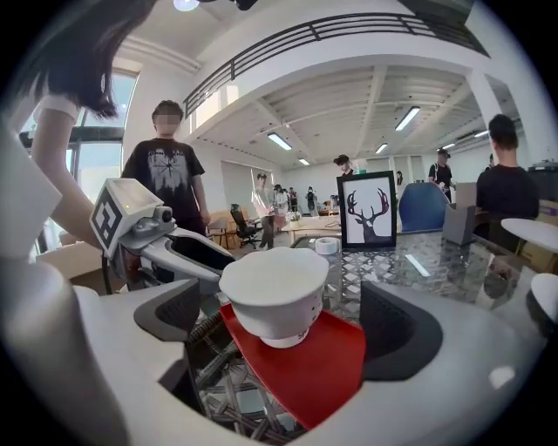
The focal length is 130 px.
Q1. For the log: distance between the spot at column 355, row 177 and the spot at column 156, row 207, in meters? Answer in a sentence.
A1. The vector from the spot at column 355, row 177 to the spot at column 156, row 207 has a length of 0.4 metres.

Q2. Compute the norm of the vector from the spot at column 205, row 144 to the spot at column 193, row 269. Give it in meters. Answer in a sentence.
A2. The spot at column 205, row 144 and the spot at column 193, row 269 are 3.9 metres apart.

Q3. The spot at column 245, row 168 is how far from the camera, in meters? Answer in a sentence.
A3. Measured from the camera, the spot at column 245, row 168 is 4.2 metres away.

